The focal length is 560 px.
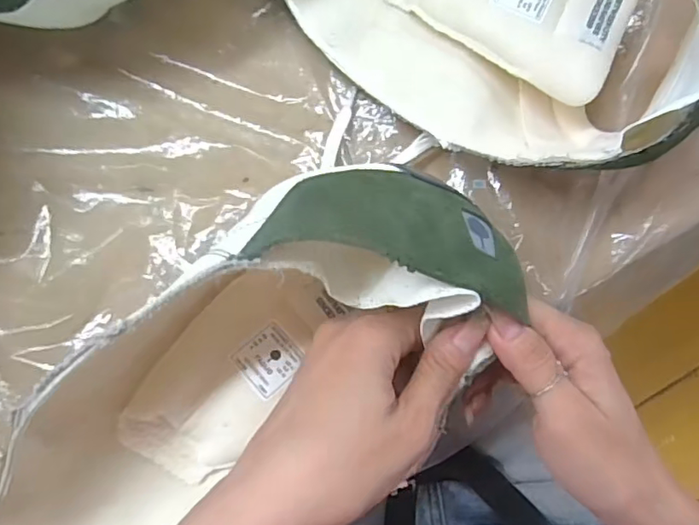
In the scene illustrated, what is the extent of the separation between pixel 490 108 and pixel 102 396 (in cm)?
23.6

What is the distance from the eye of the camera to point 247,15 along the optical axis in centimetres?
32.3

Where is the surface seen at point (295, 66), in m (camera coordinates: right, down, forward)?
(-0.029, -0.112, 0.317)

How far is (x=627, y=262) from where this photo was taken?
0.984ft

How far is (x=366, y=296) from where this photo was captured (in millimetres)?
239

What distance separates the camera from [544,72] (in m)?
0.276

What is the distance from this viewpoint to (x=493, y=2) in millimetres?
283

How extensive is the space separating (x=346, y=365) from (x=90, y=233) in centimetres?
17.2

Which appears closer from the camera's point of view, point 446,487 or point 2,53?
point 2,53

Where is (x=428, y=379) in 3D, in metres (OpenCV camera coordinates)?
(0.035, 0.049, 0.236)

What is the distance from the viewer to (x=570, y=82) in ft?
0.896

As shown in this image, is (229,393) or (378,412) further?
(229,393)

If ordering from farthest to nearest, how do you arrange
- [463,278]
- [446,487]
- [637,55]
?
1. [446,487]
2. [637,55]
3. [463,278]

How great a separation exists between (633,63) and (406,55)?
133 mm

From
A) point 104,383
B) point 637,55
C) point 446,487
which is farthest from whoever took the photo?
point 446,487

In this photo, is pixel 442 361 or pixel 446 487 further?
pixel 446 487

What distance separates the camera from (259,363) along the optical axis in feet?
0.919

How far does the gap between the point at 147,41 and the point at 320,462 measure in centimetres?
25.2

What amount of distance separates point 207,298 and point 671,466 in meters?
1.026

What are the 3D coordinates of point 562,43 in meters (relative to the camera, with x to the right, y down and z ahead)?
(0.111, -0.113, 0.275)

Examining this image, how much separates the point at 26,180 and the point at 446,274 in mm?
238

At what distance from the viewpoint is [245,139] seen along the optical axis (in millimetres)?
318

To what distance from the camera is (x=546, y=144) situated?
0.286 meters
